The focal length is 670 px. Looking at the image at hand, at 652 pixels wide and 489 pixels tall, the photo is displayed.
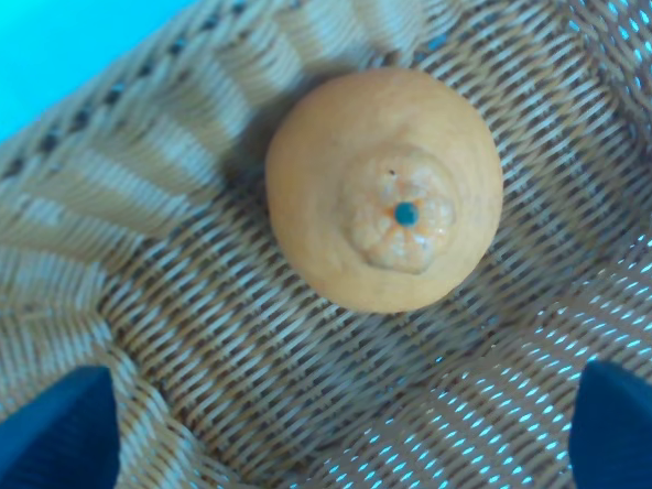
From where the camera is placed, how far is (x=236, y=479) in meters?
0.289

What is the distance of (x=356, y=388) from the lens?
0.961 ft

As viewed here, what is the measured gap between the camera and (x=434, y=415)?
0.279 metres

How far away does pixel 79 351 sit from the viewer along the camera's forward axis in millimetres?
264

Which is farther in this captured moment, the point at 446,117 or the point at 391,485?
the point at 391,485

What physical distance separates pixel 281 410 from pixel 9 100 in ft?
0.562

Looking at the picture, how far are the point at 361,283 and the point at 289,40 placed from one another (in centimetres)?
8.3

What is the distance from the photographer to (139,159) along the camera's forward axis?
224mm

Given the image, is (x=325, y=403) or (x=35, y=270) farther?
(x=325, y=403)

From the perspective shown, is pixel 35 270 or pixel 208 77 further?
pixel 35 270

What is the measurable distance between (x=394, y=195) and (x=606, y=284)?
13.6cm

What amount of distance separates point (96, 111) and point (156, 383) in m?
0.136

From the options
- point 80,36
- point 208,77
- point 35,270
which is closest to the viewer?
point 208,77

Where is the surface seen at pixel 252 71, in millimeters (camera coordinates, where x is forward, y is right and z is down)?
(217, -24, -56)

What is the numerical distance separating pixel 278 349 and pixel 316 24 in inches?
5.40

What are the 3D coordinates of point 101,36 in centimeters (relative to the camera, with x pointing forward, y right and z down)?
(27.4, -9.1, -8.4)

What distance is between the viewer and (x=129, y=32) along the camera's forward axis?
0.275 metres

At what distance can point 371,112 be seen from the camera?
0.213 m

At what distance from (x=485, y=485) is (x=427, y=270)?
0.086 metres

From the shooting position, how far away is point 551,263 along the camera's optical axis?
294 mm

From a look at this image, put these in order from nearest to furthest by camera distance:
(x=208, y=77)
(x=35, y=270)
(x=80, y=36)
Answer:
(x=208, y=77), (x=35, y=270), (x=80, y=36)

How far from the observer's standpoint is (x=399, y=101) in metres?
0.214

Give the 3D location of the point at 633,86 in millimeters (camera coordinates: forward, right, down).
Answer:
(280, 128, -66)
